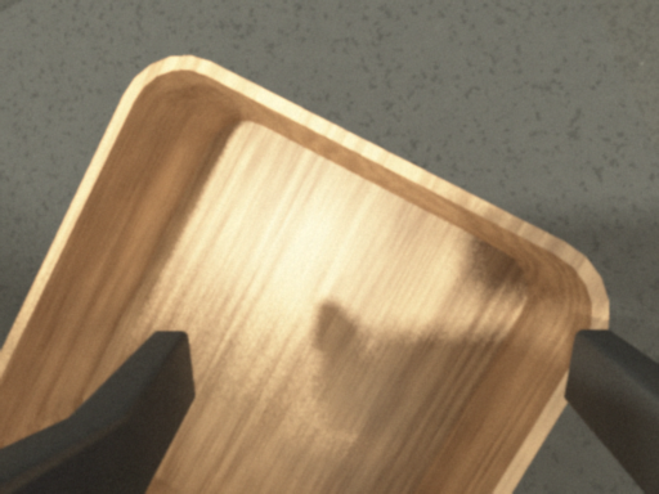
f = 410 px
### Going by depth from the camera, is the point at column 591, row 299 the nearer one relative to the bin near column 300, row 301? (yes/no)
Yes

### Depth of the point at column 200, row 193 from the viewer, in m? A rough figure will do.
Estimated at 0.19 m.

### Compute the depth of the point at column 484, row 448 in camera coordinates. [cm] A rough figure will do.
It's roughly 14 cm from the lens.

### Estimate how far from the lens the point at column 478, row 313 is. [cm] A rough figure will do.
The camera is 17 cm from the point at column 478, row 313.

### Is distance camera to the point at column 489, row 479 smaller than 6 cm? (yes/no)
No

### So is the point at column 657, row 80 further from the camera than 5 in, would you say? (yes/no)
Yes

